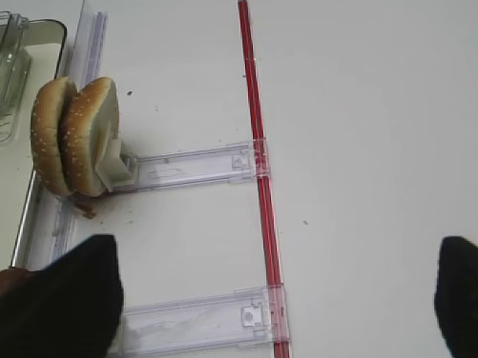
How far is the red strip from my fingertips? Measure in centimetres. Tell me briefly.
Looks like 24.2 cm.

